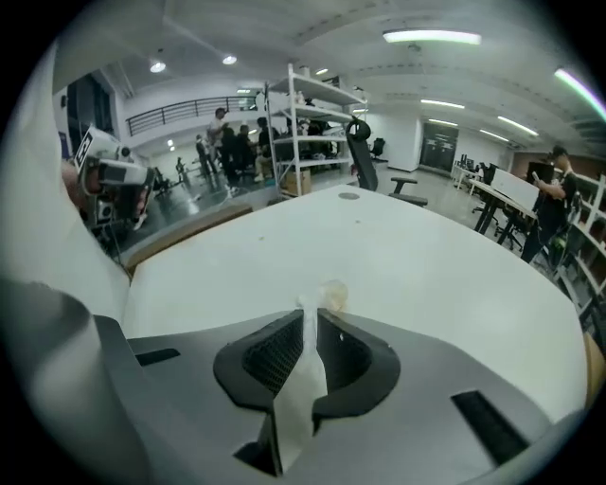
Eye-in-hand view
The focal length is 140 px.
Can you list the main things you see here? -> White tables, metal shelves, office chair, people, ceiling lights, railing
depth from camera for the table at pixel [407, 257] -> Approximately 7.0in
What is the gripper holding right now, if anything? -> A thin, whitish strip-like item
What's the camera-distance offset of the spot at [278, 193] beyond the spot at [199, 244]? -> Approximately 90.2in
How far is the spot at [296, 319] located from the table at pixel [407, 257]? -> Approximately 6.8in
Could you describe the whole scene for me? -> A wide fisheye view looks over a white tabletop into a large indoor workspace, with a dark and grey gripper in the foreground. White shelving and an office chair stand beyond the table, with a group of people on the left and a person standing near a desk on the right. Long bright lights run across the ceiling, and a railing is visible at the upper left.
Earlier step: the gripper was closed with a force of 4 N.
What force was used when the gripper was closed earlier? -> 4 N
